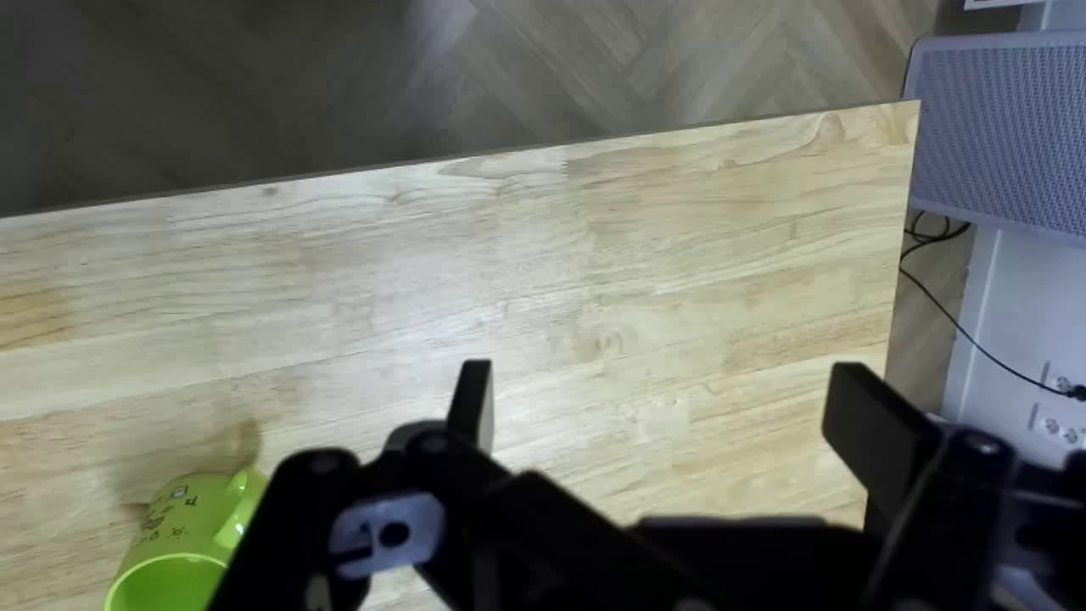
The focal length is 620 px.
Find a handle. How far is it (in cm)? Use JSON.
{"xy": [247, 484], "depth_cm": 46.5}
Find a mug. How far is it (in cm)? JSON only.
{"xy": [201, 510], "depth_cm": 44.8}
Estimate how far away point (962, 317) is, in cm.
164.1
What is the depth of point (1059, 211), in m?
1.162
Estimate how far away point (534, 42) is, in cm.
112.9
